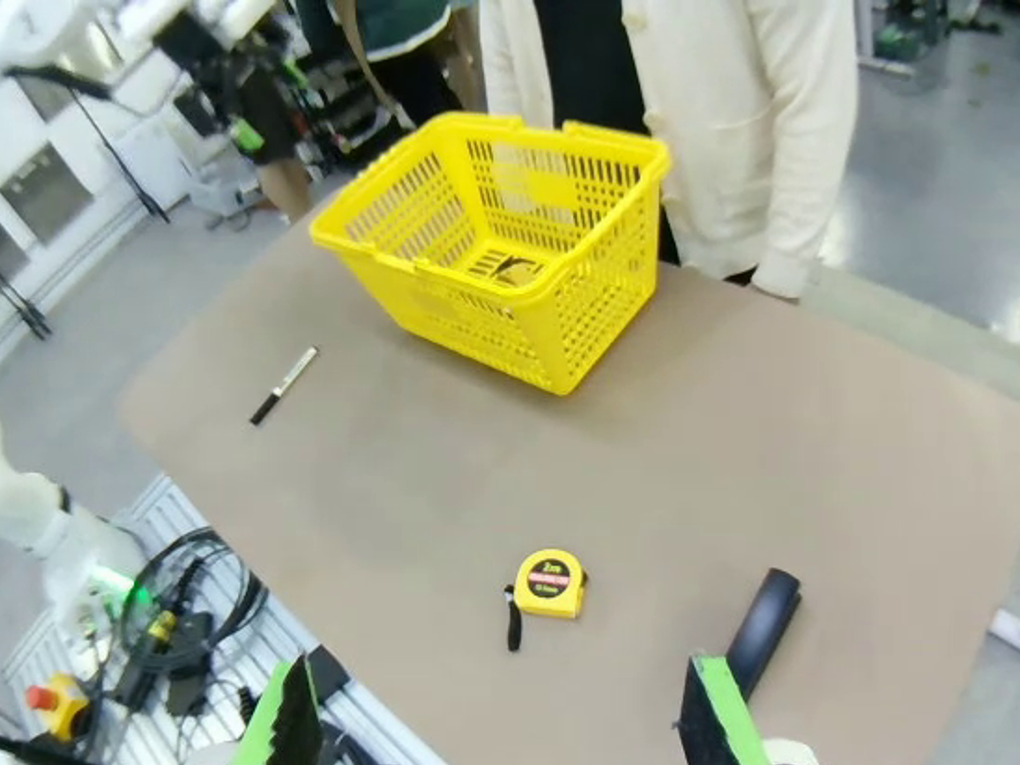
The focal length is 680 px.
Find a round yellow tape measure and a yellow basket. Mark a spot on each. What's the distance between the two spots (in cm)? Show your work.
Round yellow tape measure: pixel (551, 577), depth ≈ 58.4 cm
Yellow basket: pixel (501, 237), depth ≈ 89.3 cm
Difference across the image ≈ 41.2 cm
Depth difference = 89.3 - 58.4 = 30.9 cm
Distance = √(difference across the image² + depth difference²) = √(41.2² + 30.9²) = 51.5 cm
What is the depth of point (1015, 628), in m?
1.113
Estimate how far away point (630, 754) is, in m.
0.499
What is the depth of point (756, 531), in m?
0.570
